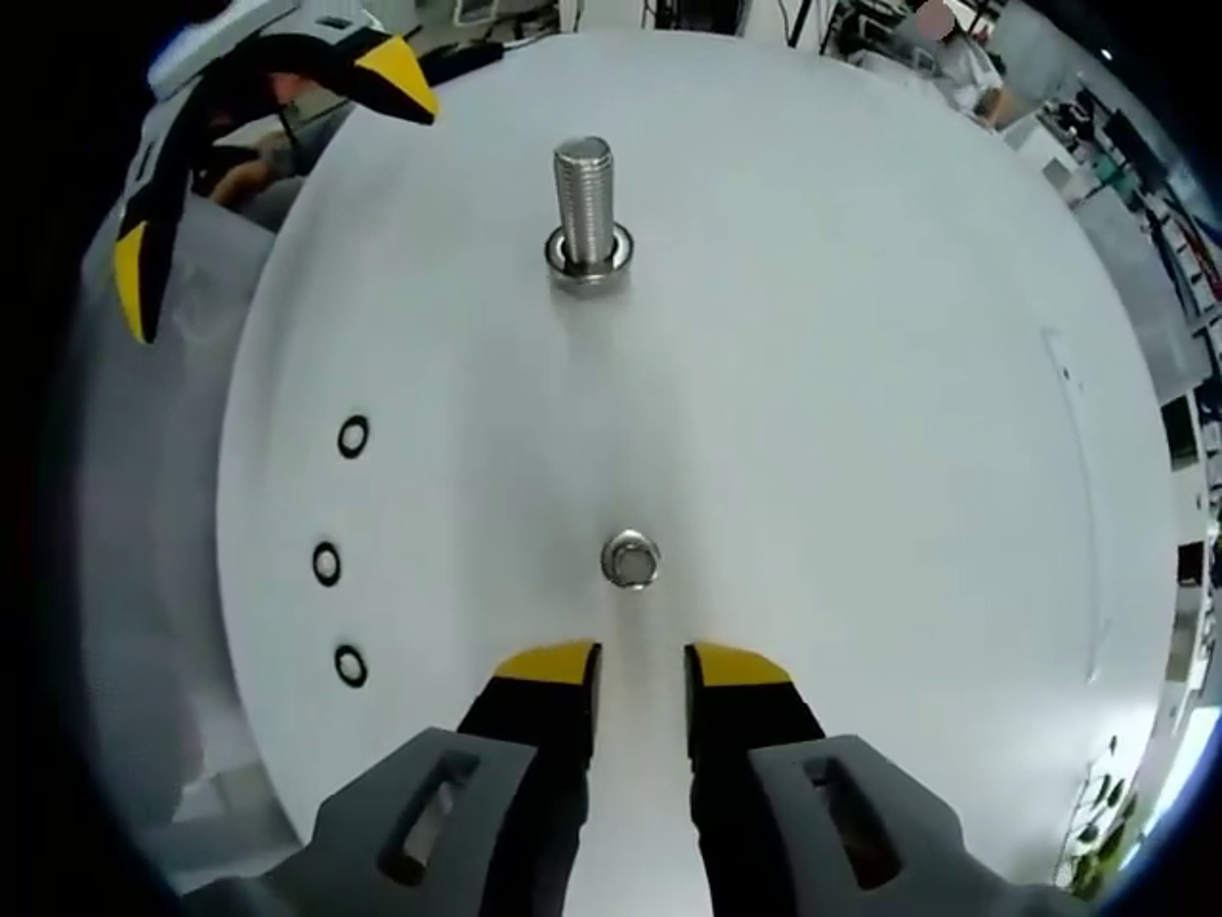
> Compute the depth of the small bolt in camera coordinates.
A. 6.9 centimetres B. 13.6 centimetres C. 26.5 centimetres
B
> Give your best guess for how wide the small bolt is.
A. 2.0 centimetres B. 3.2 centimetres
A
